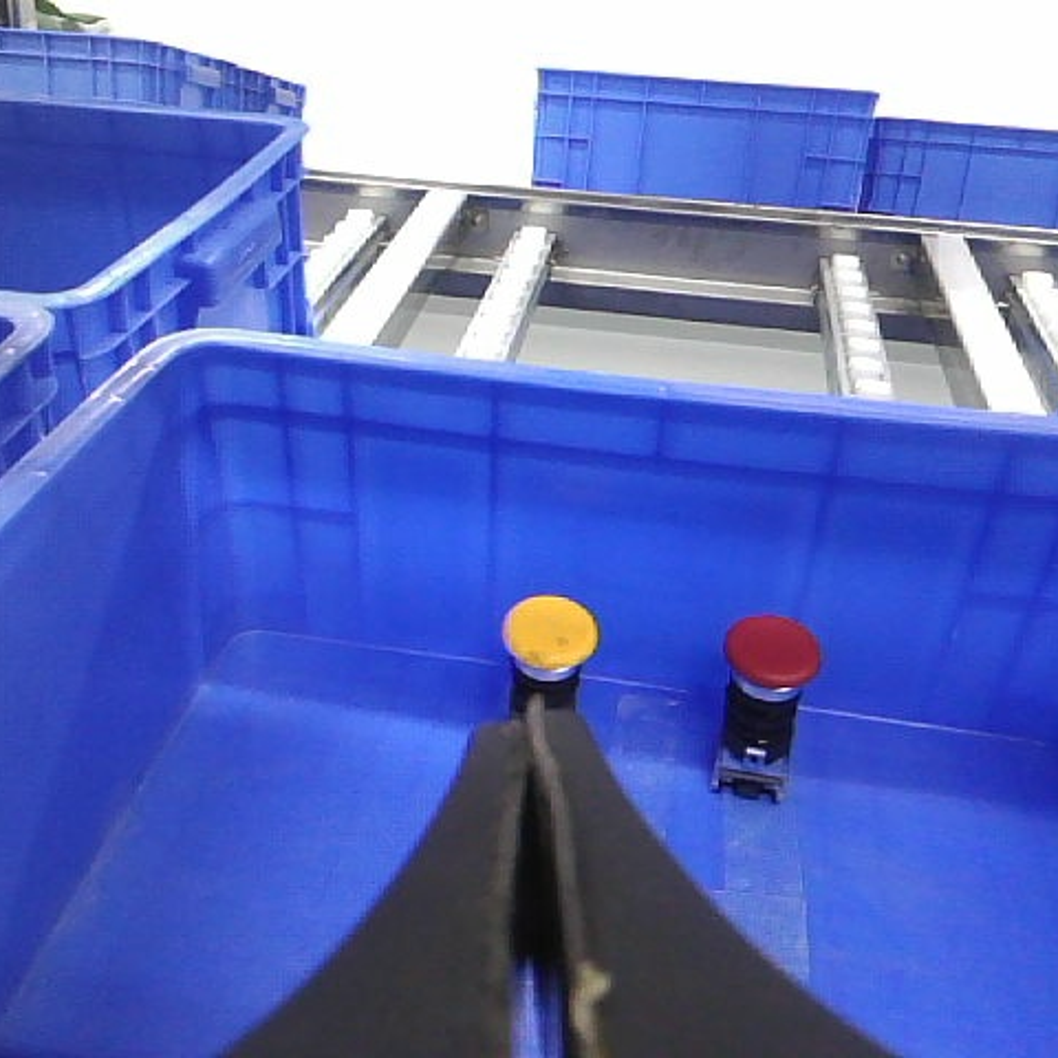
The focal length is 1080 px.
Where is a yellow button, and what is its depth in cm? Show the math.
Location: (552, 633)
Opposite edges: (503, 633), (598, 633)
Size in pixels = 598 − 503 = 95 px
Real size ≈ 3.7 cm
Distance = focal length × real size / size in pixels = 1080 × 3.7 / 95 = 42.1 cm
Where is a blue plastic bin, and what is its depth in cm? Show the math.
Location: (776, 144)
Opposite edges: (536, 127), (867, 151)
Size in pixels = √((867 − 536)² + (151 − 127)²) = 332 px
Real size ≈ 37.0 cm
Distance = focal length × real size / size in pixels = 1080 × 37.0 / 332 = 120.4 cm
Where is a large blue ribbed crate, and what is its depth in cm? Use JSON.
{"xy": [1037, 177], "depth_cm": 137.5}
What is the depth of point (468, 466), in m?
0.45
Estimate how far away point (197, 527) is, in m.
0.47
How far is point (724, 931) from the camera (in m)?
0.07
